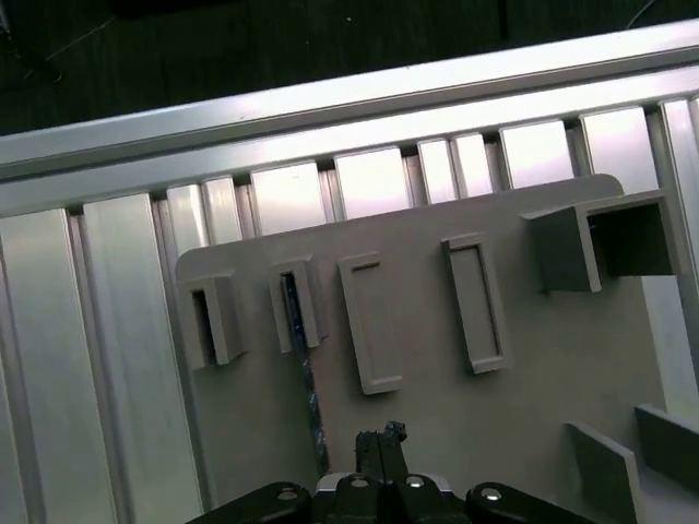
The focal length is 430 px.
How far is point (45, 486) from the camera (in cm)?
19.5
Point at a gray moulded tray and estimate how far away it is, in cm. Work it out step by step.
Position in the image: (452, 322)
Edge pixels: (192, 377), (653, 347)
Size in the image = √((653 − 192)² + (377 − 347)²) = 462 px
Actual size ≈ 21.0 cm
Depth = focal length × actual size / size in the image = 430 × 21.0 / 462 = 19.5 cm
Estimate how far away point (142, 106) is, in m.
1.007
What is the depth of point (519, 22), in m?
1.038
